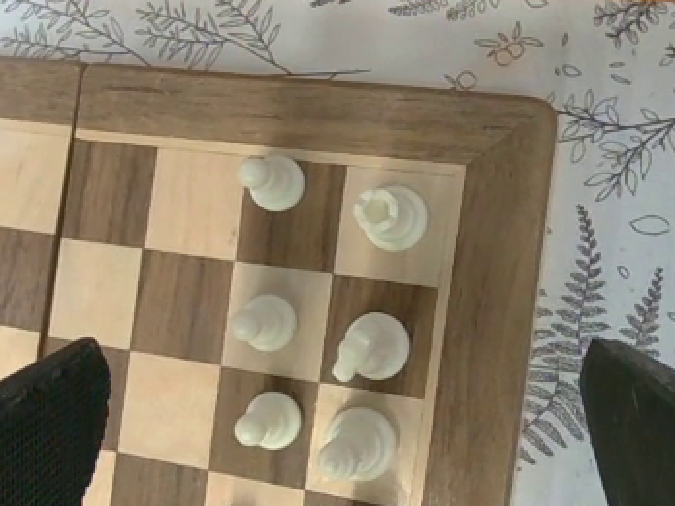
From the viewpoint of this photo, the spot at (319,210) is 24 cm away.
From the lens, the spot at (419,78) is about 26 cm away.
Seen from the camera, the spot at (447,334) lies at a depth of 23 cm.
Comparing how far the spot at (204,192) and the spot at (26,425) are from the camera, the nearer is the spot at (26,425).
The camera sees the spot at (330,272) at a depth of 23 cm.
